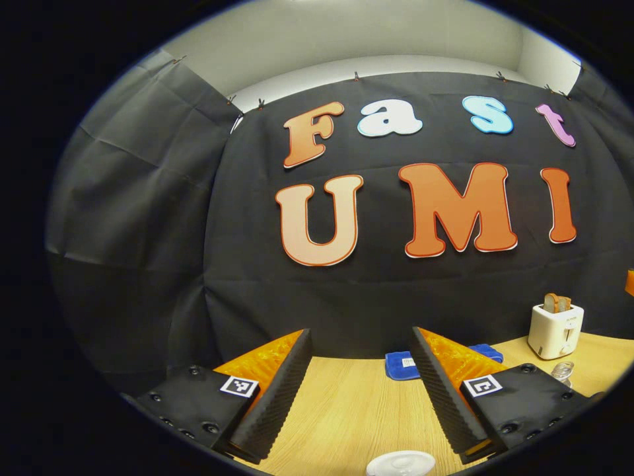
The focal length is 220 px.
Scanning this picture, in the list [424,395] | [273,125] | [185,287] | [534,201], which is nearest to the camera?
[424,395]

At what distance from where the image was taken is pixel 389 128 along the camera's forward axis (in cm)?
62.2

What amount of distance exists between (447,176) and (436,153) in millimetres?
102

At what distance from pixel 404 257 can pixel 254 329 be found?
608 millimetres

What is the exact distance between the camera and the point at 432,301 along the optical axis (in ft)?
1.697

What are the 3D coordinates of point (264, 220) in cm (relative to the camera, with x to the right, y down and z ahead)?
(-18.5, -6.8, 72.2)

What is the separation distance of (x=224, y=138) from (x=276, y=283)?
812 mm

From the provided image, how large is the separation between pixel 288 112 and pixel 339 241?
0.685m

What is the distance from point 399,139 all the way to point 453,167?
214 millimetres

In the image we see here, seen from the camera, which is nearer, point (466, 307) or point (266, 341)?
point (466, 307)

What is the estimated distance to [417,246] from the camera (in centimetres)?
54.8

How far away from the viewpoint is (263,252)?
710 millimetres

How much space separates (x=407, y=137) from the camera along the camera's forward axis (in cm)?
59.6

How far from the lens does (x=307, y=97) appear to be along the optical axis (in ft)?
2.485

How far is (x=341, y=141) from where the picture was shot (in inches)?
26.55

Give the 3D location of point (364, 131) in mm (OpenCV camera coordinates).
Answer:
(150, -428, 649)

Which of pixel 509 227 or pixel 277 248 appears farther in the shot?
pixel 277 248

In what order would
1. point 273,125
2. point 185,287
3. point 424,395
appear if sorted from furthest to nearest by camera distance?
point 273,125, point 185,287, point 424,395

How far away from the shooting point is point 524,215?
1.269 ft

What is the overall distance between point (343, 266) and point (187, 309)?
0.585 meters

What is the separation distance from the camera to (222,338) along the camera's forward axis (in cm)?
69.5

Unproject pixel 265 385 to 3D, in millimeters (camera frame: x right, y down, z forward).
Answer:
(-29, 76, 73)
